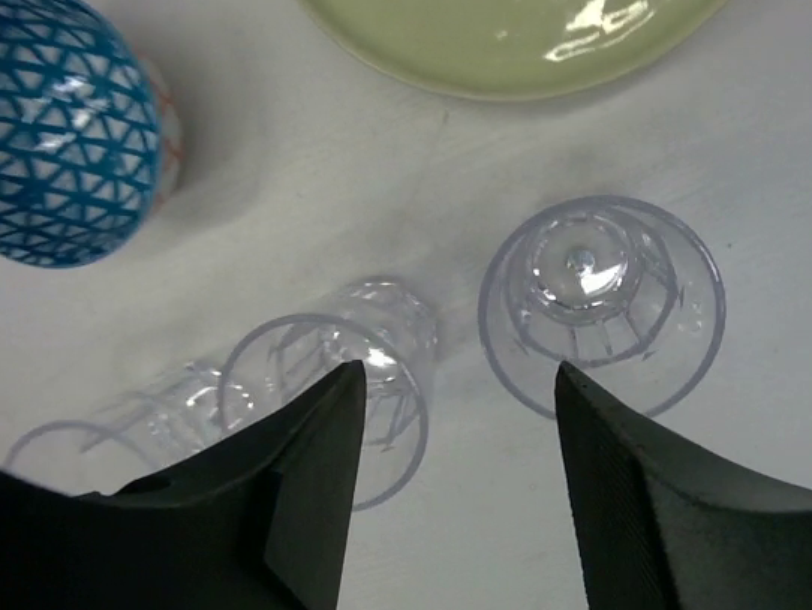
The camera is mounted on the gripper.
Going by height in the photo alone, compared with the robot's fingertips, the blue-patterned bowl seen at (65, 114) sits higher.
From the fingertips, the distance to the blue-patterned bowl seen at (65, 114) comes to 25 cm.
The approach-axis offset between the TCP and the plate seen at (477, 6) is 14 cm.
